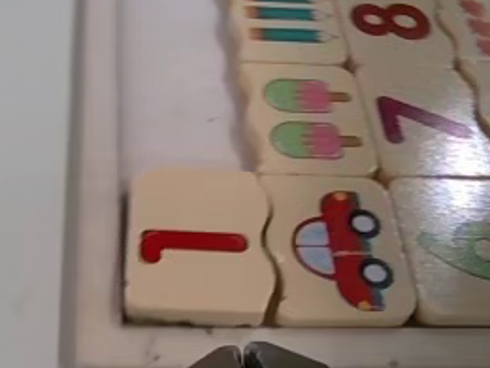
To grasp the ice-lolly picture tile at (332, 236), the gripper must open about 2.7 centimeters.
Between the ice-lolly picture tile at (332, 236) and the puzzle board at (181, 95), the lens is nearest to the ice-lolly picture tile.
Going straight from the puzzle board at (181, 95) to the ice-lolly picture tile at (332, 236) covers 5.2 centimeters.
